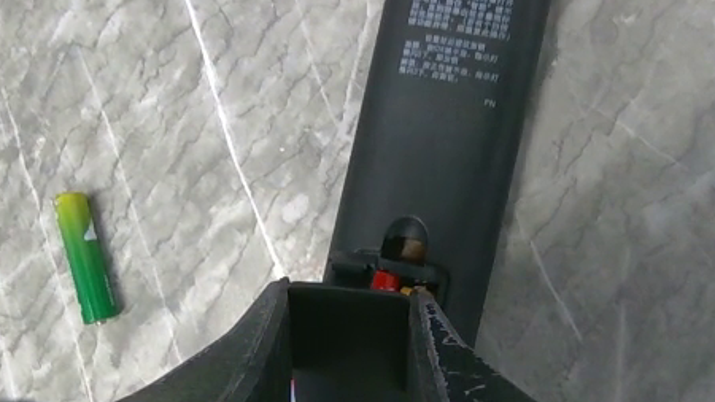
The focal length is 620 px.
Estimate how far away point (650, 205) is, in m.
0.176
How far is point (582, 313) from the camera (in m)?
0.178
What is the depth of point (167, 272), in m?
0.203
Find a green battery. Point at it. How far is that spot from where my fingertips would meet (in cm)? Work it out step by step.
Where the fingertips would meet: pixel (359, 303), depth ≈ 14.9 cm
Green battery: pixel (85, 250), depth ≈ 20.0 cm
Forward = object depth − fingertip depth = 20.0 − 14.9 = 5.1 cm
Right of the fingertips ≈ -9.1 cm
Down from the fingertips ≈ -1.1 cm
Total distance = √(forward² + right² + down²) = √(5.1² + (-9.1)² + (-1.1)²) = 10.5 cm
